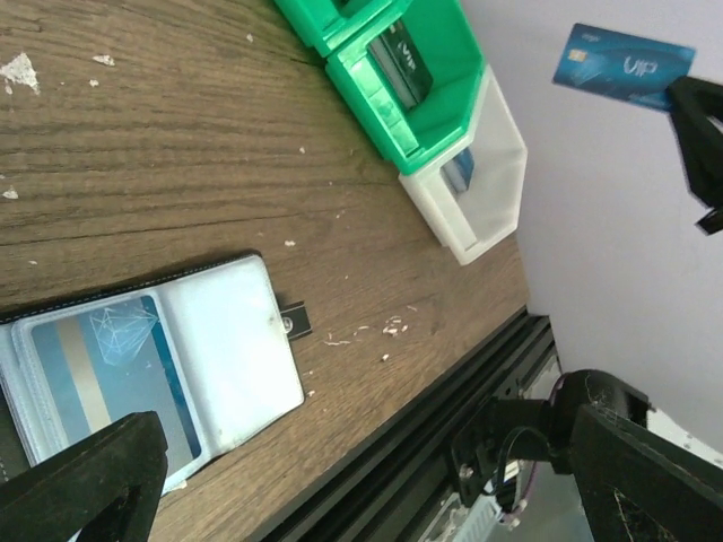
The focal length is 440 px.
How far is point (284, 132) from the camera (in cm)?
32.6
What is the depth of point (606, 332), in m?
0.695
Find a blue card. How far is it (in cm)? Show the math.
Position in the image: (606, 62)
Edge pixels: (564, 51), (674, 78)
Size in pixels = √((674 - 564)² + (78 - 51)²) = 113 px
Actual size ≈ 7.8 cm
Depth = focal length × actual size / size in pixels = 440 × 7.8 / 113 = 30.4 cm
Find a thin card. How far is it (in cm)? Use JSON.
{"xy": [109, 367], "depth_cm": 19.4}
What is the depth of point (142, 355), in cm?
20.8
